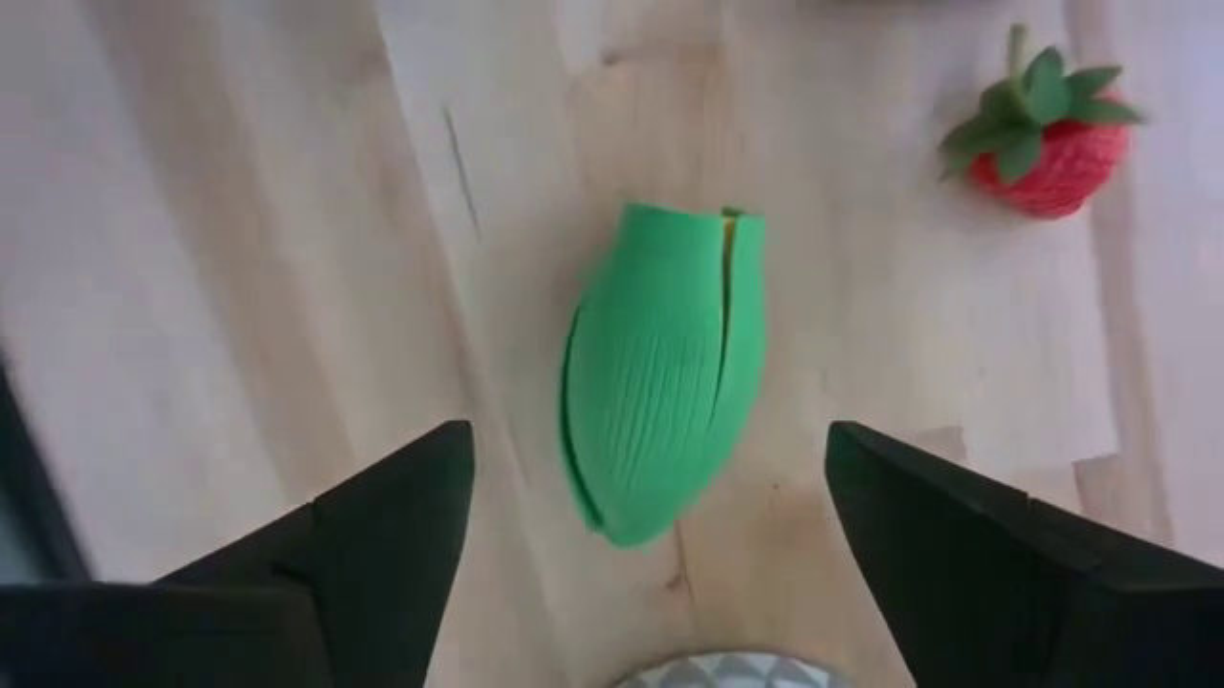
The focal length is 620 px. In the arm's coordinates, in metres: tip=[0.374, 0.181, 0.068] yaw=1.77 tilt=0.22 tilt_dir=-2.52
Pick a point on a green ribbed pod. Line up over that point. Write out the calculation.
Green ribbed pod: pixel (662, 396)
Where the gripper would land: (668, 402)
Offset right in the image ≈ -0.002 m
Offset up in the image ≈ 0.001 m
Image right, in the arm's axes = (cos(yaw), sin(yaw)) = (cos(1.77), sin(1.77)) = (-0.198, 0.980)
Image up, in the arm's axes = (-sin(yaw), cos(yaw)) = (-0.980, -0.198)
Move = offset right × image right + offset up × image up = -0.002 × (-0.198, 0.980) + 0.001 × (-0.980, -0.198) = (-0.001, -0.002) m
New position = tip + move = (0.374, 0.181) + (-0.001, -0.002) = (0.373, 0.179) m
Length of the move = √((-0.001)² + (-0.002)²) = 0.002 m
Lined up before moving (within 0.02 m)? 0.002 < 0.02, so yes
